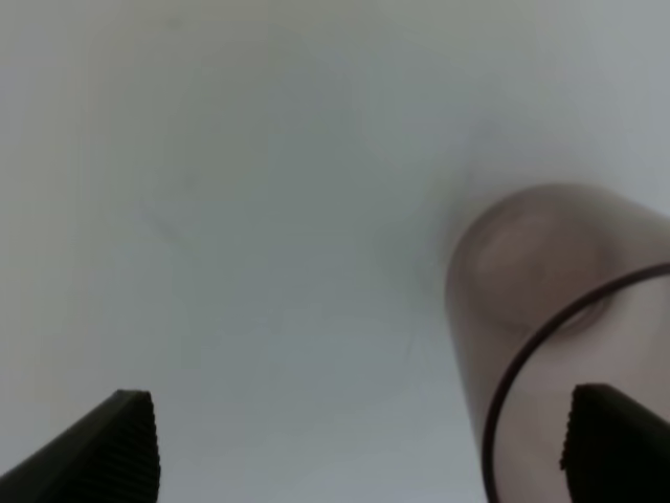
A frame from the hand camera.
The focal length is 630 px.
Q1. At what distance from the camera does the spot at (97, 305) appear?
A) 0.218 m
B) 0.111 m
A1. A)

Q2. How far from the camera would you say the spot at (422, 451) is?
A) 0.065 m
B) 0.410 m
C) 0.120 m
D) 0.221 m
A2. D)

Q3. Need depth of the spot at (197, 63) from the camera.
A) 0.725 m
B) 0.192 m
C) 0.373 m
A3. B)

